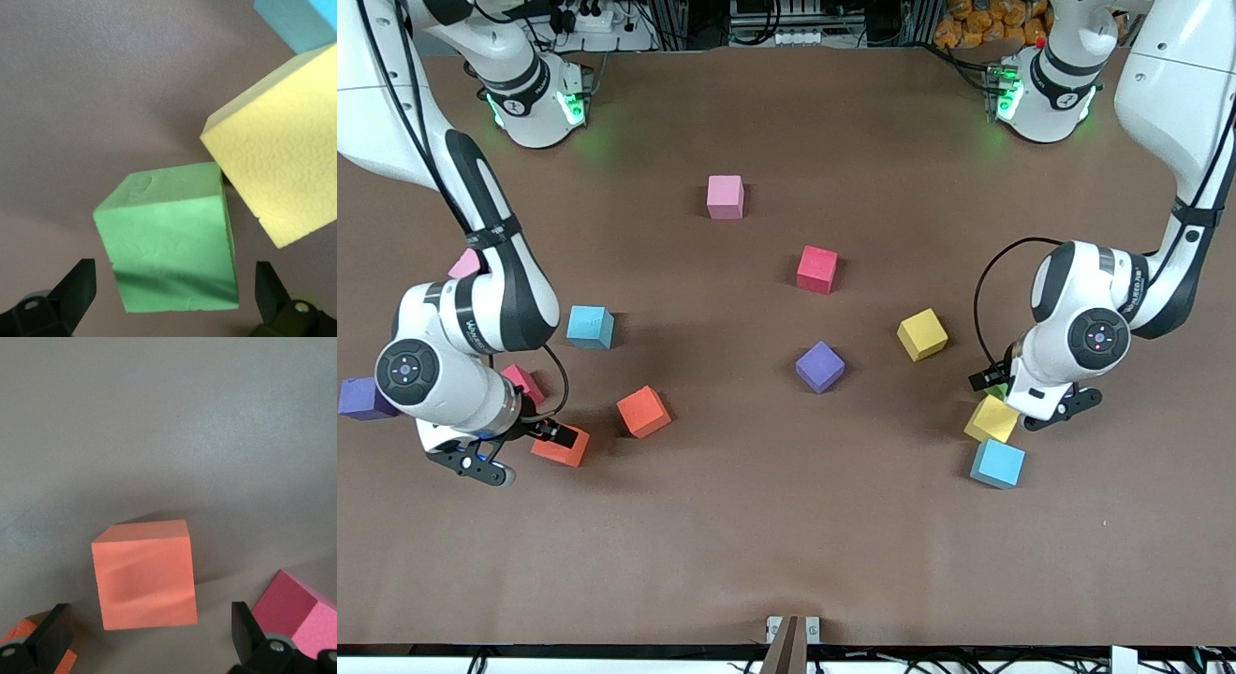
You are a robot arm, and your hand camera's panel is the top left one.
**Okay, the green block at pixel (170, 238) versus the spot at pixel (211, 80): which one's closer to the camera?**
The green block at pixel (170, 238).

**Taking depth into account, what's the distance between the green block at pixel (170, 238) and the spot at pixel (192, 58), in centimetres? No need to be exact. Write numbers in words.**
Ten centimetres.

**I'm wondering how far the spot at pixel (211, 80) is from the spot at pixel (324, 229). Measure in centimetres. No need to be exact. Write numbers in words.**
Twelve centimetres.

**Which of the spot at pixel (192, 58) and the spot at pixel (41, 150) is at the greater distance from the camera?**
The spot at pixel (41, 150).

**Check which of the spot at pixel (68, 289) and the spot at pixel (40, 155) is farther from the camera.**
The spot at pixel (40, 155).

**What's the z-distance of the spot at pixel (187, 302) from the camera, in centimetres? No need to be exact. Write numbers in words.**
Thirteen centimetres.

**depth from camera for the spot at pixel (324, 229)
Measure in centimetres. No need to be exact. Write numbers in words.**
Seventeen centimetres.

